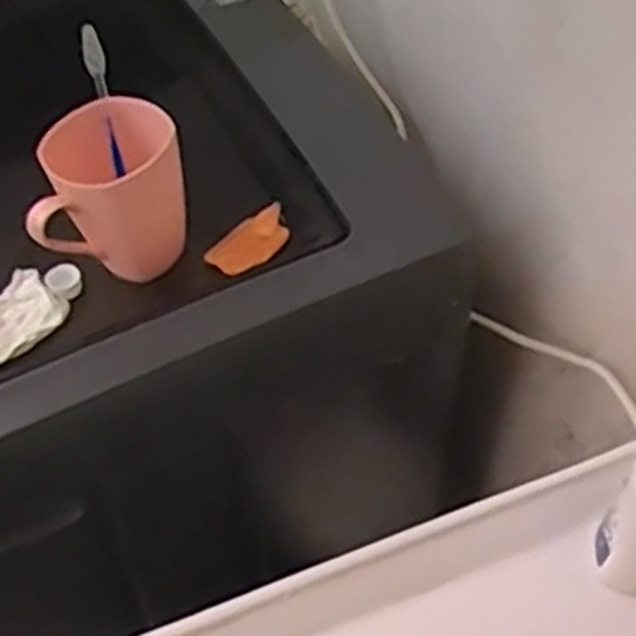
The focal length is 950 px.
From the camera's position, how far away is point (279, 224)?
0.734m

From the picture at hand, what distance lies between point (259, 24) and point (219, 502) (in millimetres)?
470

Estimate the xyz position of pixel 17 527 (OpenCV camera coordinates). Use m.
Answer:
(-0.220, 0.153, 0.690)

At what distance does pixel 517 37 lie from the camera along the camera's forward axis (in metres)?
0.806

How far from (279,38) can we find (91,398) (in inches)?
18.35

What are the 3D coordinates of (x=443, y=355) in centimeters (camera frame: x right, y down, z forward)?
(10.5, 3.1, 80.2)

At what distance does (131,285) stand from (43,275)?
0.068 meters

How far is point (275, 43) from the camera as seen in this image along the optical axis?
95.3 centimetres

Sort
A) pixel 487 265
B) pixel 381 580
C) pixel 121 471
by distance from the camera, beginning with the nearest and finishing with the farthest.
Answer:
1. pixel 381 580
2. pixel 121 471
3. pixel 487 265

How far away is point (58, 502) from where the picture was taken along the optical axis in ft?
2.287

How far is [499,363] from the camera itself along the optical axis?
88.1 cm

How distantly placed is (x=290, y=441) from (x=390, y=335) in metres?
0.126

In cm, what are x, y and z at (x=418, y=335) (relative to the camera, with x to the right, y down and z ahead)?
(8.1, 1.4, 77.0)

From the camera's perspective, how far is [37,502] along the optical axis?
2.247 feet

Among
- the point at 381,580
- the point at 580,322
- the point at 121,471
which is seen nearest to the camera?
the point at 381,580

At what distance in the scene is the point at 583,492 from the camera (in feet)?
2.243

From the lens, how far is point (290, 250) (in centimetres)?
73.1

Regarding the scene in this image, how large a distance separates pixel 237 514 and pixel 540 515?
10.78 inches

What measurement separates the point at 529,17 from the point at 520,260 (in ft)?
0.686

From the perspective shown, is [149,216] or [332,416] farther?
[332,416]

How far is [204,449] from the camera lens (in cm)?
75.2

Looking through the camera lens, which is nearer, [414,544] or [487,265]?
[414,544]
